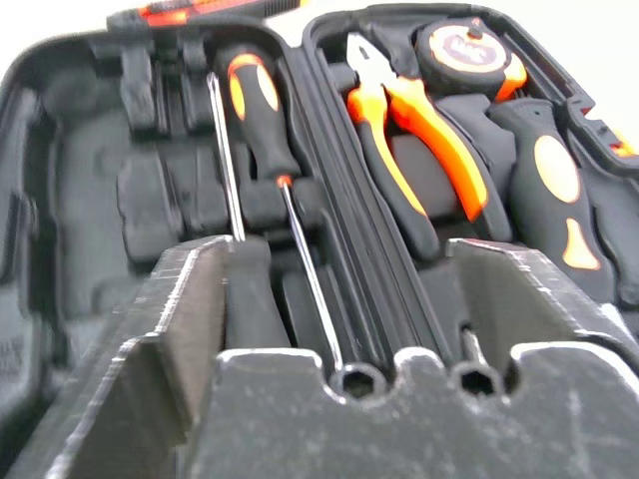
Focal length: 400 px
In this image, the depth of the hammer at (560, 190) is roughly 176mm.
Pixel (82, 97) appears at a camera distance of 207mm.
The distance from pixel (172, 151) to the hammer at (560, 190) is 179mm.
